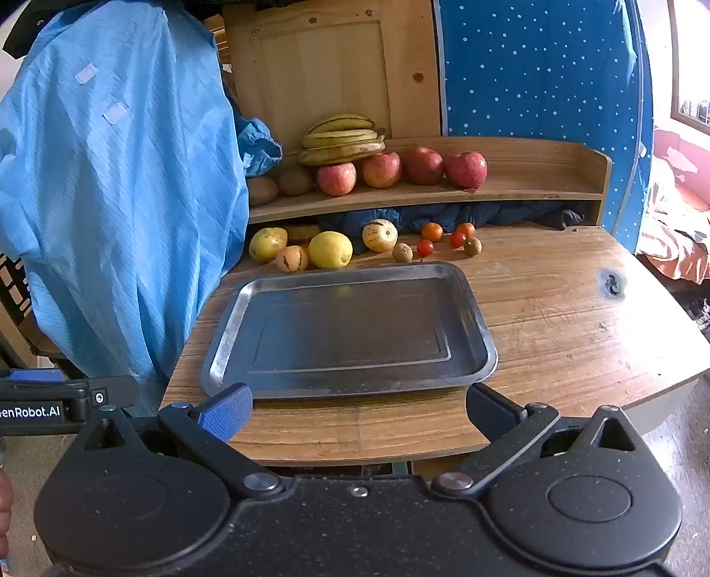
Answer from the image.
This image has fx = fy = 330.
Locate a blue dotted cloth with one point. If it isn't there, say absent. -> (x=541, y=66)
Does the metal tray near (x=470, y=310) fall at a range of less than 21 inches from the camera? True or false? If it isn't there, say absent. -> true
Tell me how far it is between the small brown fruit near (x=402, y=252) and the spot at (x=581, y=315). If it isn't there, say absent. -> 10.0 inches
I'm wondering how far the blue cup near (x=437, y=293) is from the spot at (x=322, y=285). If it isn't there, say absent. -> absent
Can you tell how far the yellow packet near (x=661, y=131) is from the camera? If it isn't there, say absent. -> absent
